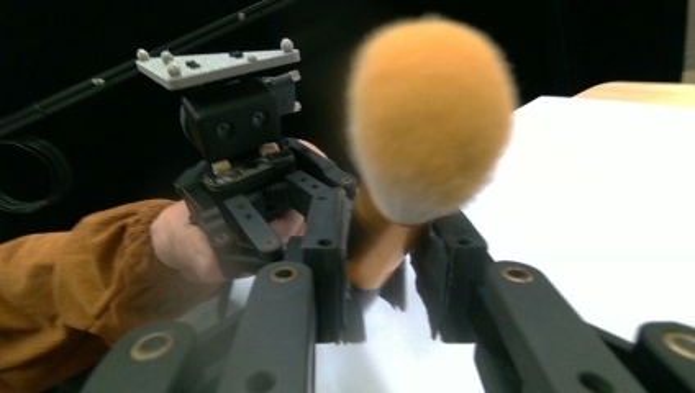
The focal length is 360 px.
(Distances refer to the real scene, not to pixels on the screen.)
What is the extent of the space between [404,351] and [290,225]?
4.59 inches

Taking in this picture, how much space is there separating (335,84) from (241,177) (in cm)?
95.7

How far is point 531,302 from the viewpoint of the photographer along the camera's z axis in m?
0.060

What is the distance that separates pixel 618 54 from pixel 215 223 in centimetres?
125.7

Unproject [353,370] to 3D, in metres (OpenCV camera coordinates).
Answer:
(0.004, 0.121, 0.244)

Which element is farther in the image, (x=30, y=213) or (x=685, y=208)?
(x=30, y=213)

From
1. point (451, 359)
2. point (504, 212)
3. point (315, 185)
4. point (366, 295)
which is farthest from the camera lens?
point (504, 212)

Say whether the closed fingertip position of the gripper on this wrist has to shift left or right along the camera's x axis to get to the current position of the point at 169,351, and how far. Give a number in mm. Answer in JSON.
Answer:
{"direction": "left", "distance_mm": 35}

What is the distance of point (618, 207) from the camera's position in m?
0.273

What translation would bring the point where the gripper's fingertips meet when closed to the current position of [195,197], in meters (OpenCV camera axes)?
(-0.085, -0.006, 0.068)

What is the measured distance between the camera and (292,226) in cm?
21.7

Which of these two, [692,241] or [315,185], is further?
[692,241]

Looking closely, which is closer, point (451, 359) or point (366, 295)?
point (366, 295)

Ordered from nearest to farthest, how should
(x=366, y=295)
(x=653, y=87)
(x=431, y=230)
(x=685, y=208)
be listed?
1. (x=431, y=230)
2. (x=366, y=295)
3. (x=685, y=208)
4. (x=653, y=87)

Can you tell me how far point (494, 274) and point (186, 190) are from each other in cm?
16.3

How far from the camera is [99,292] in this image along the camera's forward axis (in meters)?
0.267

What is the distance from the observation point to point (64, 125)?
0.893 m

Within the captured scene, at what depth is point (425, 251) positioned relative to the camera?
3.33 inches

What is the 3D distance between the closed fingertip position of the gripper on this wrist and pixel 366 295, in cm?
2.6

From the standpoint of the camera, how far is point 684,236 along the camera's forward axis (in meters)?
0.228

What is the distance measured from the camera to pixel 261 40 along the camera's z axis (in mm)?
1021

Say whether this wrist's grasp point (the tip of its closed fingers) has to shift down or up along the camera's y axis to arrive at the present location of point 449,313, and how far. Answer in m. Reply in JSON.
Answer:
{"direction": "down", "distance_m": 0.019}

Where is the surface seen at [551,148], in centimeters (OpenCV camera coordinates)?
(22.4, -5.2, 38.8)

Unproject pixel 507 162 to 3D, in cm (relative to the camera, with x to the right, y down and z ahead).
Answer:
(18.1, -3.7, 40.1)

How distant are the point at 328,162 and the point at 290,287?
0.140 meters

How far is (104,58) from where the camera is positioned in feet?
2.889

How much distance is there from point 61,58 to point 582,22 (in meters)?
1.389
